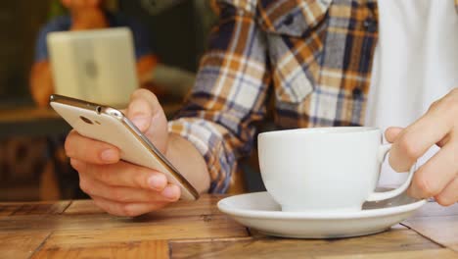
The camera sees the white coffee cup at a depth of 877 millimeters.
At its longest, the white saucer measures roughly 151 millimeters.
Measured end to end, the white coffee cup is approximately 119 millimeters.
